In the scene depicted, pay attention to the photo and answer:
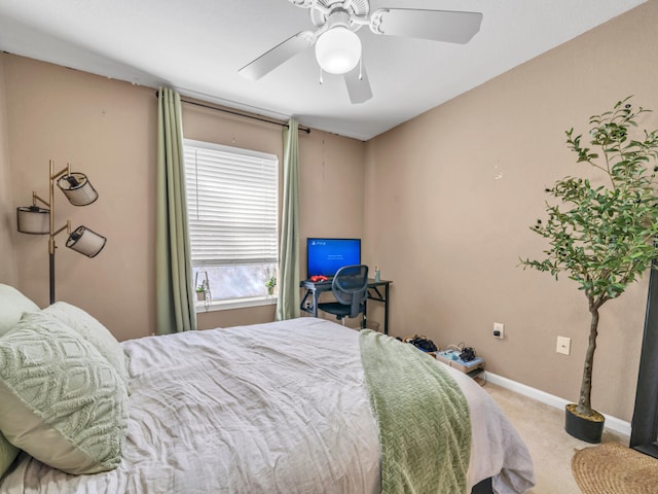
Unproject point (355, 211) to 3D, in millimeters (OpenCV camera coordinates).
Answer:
(354, -479, 3877)

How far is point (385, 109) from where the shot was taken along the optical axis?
2.99 metres

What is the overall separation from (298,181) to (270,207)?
17.1 inches

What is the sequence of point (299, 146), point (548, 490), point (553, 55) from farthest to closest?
point (299, 146) > point (553, 55) > point (548, 490)

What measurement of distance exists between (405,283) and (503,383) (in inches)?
52.1

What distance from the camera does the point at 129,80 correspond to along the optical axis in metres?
2.45

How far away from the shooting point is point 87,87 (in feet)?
7.61

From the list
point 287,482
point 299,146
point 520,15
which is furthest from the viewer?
point 299,146

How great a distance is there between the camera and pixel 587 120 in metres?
1.94

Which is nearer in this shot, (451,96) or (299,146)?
(451,96)

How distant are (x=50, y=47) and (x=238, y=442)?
2830mm

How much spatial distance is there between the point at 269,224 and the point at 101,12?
6.69ft

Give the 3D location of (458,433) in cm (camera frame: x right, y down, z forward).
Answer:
(48, 70, 107)

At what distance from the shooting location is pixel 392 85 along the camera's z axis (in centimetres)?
253

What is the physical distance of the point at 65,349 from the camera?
0.88 metres

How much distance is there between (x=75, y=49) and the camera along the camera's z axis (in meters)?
2.04

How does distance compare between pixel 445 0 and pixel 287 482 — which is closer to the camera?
pixel 287 482

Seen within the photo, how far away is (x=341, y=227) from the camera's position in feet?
12.4

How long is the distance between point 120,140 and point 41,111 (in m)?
0.50

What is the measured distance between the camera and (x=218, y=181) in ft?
9.66

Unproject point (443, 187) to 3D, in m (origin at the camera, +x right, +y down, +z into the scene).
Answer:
(1.16, -0.60, 2.91)

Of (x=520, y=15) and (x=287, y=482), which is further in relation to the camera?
(x=520, y=15)

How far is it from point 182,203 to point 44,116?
110 cm
